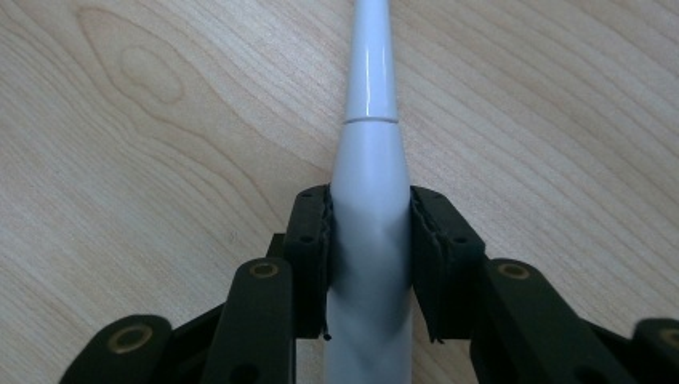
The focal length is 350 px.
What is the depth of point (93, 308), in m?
0.113
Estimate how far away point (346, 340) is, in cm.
8.4
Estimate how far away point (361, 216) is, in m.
0.084
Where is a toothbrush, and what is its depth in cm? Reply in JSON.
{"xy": [369, 178], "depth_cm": 8.4}
